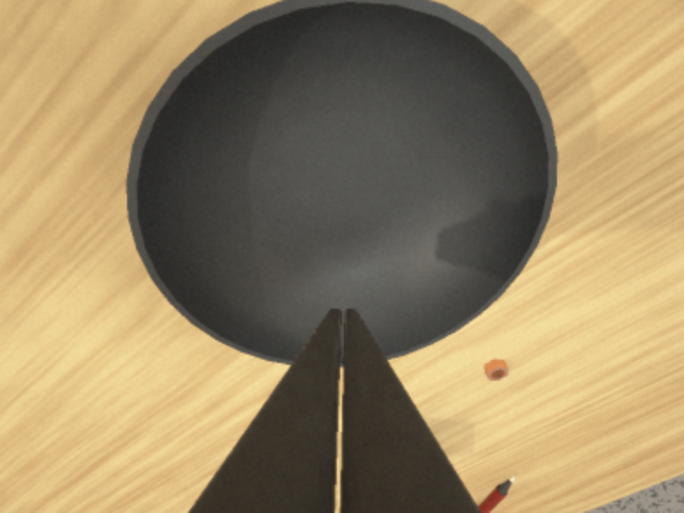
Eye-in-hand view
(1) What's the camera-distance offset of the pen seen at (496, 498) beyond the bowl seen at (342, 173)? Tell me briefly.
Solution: Just about 19.6 cm.
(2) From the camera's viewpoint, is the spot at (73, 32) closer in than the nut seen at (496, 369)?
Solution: yes
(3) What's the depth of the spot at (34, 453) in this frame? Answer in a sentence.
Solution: That's 28.5 cm.
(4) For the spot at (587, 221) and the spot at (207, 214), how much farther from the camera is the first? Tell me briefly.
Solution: Around 4.2 cm, I think.
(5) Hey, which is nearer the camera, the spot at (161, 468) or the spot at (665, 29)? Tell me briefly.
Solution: The spot at (665, 29), it seems.
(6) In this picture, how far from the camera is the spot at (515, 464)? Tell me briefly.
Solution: 36.8 cm, roughly.
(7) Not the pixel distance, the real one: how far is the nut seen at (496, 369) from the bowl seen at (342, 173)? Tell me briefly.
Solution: Best guess: 16.5 cm.
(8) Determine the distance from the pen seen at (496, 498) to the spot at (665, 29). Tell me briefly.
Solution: Roughly 36.2 cm in a straight line.
